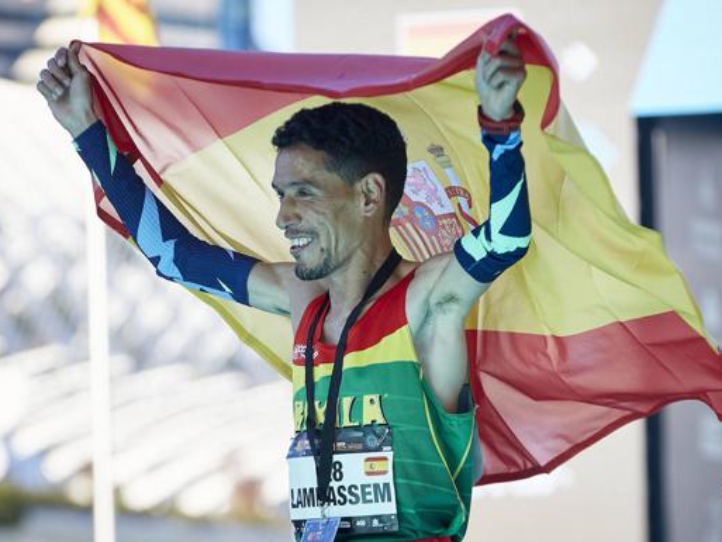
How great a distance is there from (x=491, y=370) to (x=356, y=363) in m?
0.89

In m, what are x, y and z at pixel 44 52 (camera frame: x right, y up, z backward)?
(-1.26, 0.87, -13.30)

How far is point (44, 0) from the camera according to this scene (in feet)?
43.9

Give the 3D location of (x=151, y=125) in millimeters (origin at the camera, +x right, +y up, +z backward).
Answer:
(-434, 300, -6890)

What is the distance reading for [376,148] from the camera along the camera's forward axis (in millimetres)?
6106

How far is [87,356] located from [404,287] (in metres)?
7.41

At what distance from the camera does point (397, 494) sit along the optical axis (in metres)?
5.74

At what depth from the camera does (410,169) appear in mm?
6590

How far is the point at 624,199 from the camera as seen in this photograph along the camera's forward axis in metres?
12.5

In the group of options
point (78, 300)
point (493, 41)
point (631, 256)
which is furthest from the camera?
point (78, 300)

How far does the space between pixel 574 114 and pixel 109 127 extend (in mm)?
5800

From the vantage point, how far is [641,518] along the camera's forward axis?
12.4 meters

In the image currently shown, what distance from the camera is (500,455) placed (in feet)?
22.5

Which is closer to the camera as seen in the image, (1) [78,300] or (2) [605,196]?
(2) [605,196]

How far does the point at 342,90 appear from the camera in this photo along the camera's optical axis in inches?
223

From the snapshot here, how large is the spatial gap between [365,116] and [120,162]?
68cm

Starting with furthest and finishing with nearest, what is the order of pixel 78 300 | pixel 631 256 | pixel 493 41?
pixel 78 300, pixel 631 256, pixel 493 41

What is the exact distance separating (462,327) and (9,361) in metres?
7.83

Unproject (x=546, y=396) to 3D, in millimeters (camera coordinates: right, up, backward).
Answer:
(373, -252, -6692)

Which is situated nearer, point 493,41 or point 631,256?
point 493,41

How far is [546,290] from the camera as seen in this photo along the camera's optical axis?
6450 millimetres

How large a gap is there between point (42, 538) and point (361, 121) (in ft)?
23.9
